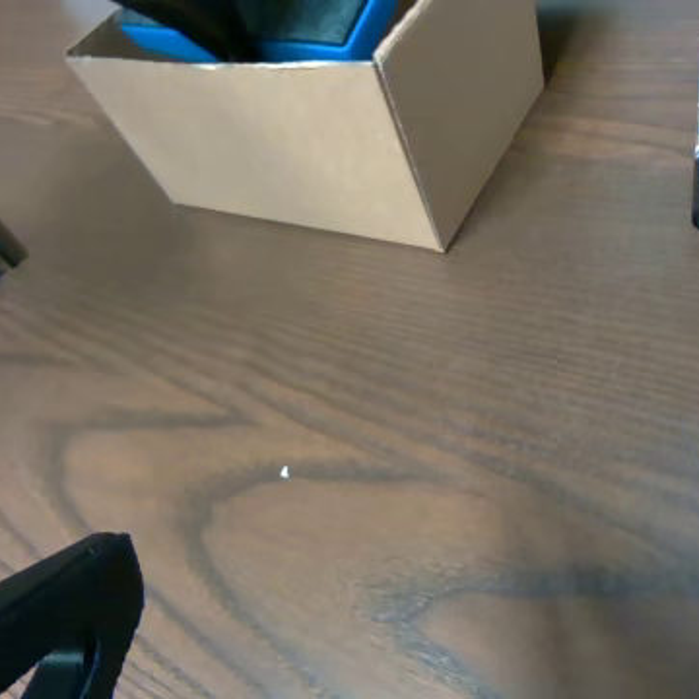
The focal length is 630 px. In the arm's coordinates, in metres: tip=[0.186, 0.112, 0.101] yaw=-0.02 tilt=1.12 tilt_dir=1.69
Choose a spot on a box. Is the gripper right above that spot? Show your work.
Box: pixel (336, 146)
Spot straight below the gripper: below the image
Error right in the image ~ -0.053 m
Error up in the image ~ 0.196 m
Image right, in the arm's axes = (cos(yaw), sin(yaw)) = (cos(-0.02), sin(-0.02)) = (1.000, -0.020)
Image up, in the arm's axes = (-sin(yaw), cos(yaw)) = (0.020, 1.000)
Move = error right * image right + error up * image up = -0.053 * (1.000, -0.020) + 0.196 * (0.020, 1.000) = (-0.049, 0.197) m
Goal = tip + move = (0.186, 0.112) + (-0.049, 0.197) = (0.137, 0.309) m
Distance to move = sqrt((-0.049)**2 + 0.197**2) = 0.203 m
Lined up (within 0.02 m)? 0.203 >= 0.02, so no
